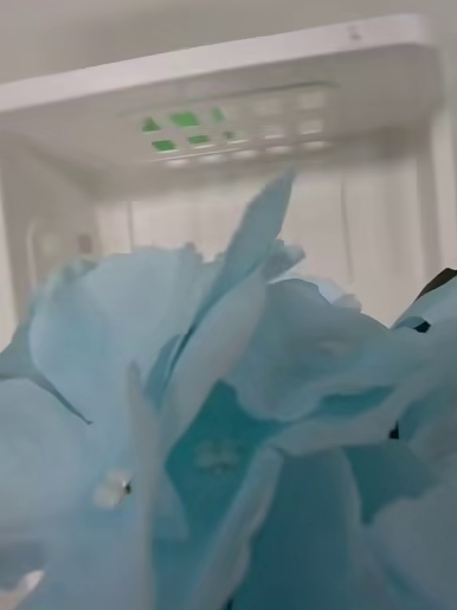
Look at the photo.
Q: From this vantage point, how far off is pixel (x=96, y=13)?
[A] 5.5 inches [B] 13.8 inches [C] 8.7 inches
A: B
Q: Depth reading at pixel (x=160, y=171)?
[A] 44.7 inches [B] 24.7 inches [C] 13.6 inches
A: C
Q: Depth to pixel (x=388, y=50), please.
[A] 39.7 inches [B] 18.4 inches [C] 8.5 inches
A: C
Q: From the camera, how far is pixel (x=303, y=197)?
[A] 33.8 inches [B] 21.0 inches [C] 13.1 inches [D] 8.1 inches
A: C
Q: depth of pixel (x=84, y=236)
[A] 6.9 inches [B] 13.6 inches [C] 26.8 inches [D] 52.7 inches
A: B
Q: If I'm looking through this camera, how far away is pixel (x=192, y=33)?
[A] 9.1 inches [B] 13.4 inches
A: B
